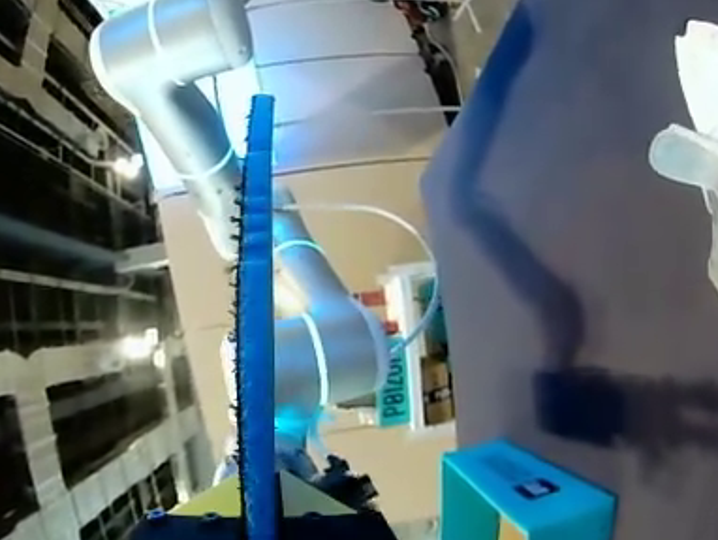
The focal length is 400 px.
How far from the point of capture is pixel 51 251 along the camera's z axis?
4.045 metres

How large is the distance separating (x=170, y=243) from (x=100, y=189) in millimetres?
4400

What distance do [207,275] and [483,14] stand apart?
7.040 ft

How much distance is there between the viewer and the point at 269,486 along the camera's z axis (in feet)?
0.239

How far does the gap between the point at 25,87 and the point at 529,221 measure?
5961 mm

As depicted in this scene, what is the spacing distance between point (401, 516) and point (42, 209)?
532.7cm

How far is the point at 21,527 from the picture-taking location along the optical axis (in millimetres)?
2476

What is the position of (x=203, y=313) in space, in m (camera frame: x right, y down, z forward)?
(-0.897, 0.245, 2.175)

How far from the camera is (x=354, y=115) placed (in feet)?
7.536

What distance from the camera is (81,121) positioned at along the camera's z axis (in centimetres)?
479.7

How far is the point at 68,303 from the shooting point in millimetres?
4266

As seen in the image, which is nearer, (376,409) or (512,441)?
(512,441)

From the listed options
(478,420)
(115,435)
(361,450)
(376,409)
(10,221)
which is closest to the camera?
(478,420)

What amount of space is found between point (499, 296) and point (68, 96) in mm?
6483

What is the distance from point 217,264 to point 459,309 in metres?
1.614

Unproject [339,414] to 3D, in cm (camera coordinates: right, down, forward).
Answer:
(-10.1, 89.0, 235.0)

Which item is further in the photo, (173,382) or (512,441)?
(173,382)

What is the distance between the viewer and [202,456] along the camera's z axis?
20.579ft

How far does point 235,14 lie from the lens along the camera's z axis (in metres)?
0.360

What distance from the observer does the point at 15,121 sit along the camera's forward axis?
3.448 metres

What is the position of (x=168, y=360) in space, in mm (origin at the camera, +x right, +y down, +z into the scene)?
(-3231, 1521, 6095)

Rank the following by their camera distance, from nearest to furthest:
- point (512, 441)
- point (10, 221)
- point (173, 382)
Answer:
point (512, 441)
point (10, 221)
point (173, 382)

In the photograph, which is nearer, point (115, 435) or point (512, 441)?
point (512, 441)
